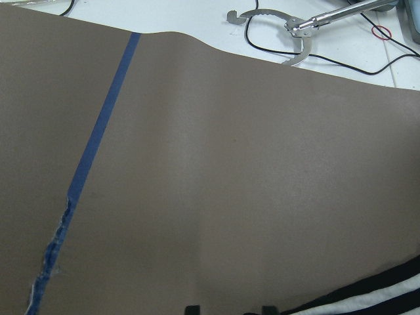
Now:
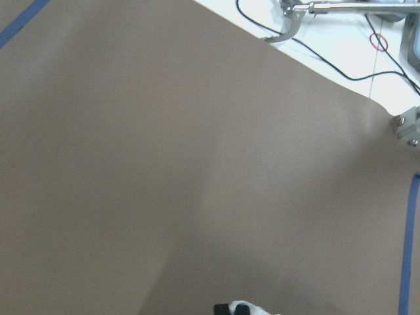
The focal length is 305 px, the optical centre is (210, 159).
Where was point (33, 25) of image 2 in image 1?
[115, 120]
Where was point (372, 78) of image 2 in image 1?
[390, 67]
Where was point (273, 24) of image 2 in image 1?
[285, 47]
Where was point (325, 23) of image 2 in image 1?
[328, 31]
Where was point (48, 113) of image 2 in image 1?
[161, 195]
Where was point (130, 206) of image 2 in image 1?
[264, 258]
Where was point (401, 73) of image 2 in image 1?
[413, 53]
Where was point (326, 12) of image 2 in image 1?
[328, 22]
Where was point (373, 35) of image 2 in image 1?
[373, 28]
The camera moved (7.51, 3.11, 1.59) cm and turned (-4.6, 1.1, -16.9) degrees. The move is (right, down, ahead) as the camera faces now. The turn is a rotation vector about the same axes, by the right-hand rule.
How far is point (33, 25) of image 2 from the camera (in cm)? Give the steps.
Same point in image 1: (115, 120)
Lens distortion: small
Without the rotation = (115, 120) rotated by (4.6, -1.1, 16.9) degrees = (126, 67)
Shift in x = 126 - 33 = 93 px
Pixels from centre = 126 - 210 = -84 px
Depth = (focal length · move right - pixels from centre · move ahead) / shift = (305 · 7.51 - (-84) · 1.59) / 93 = (2290.55 - (-133.56)) / 93 = 2424.11 / 93 = 26.1 cm
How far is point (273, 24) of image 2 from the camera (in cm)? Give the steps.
Same point in image 1: (285, 47)
Lens distortion: small
Without the rotation = (285, 47) rotated by (4.6, -1.1, 16.9) degrees = (315, 46)
Shift in x = 315 - 273 = 42 px
Pixels from centre = 315 - 210 = 105 px
Depth = (focal length · move right - pixels from centre · move ahead) / shift = (305 · 7.51 - 105 · 1.59) / 42 = (2290.55 - 166.95) / 42 = 2123.6 / 42 = 50.6 cm
